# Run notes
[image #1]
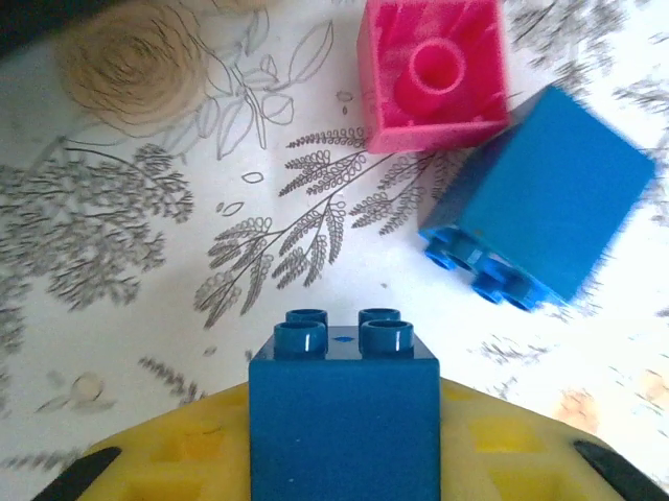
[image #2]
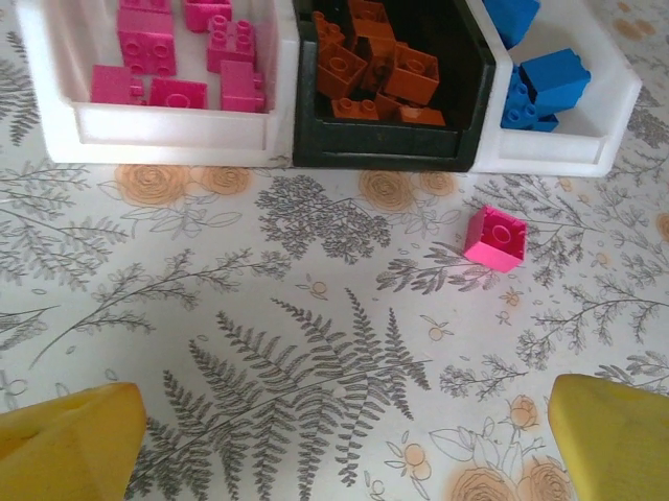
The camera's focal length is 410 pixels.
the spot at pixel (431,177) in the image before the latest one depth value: 117 millimeters
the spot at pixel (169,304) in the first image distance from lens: 110 millimeters
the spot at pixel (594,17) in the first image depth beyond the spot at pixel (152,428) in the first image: 52 millimeters
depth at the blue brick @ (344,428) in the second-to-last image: 66 millimeters
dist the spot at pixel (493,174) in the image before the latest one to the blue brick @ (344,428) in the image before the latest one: 59 millimeters
